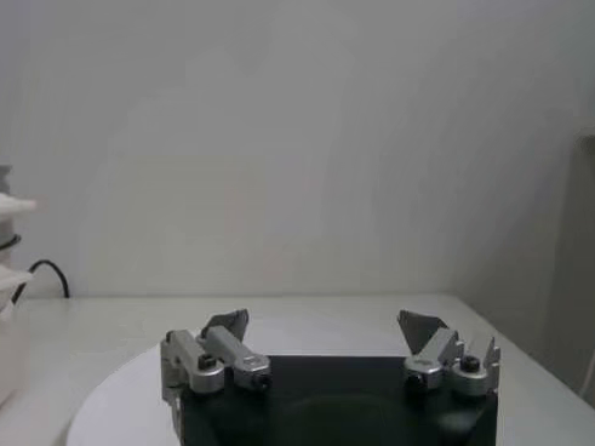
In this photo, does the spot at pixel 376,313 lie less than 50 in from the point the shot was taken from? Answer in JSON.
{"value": true}
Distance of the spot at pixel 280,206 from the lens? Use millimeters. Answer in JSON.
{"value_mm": 670}
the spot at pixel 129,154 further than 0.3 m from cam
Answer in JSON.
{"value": true}
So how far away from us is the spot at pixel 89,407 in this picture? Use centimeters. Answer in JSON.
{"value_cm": 32.2}
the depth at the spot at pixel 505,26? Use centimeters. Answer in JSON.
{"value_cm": 63.6}
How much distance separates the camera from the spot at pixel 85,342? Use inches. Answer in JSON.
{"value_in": 20.1}
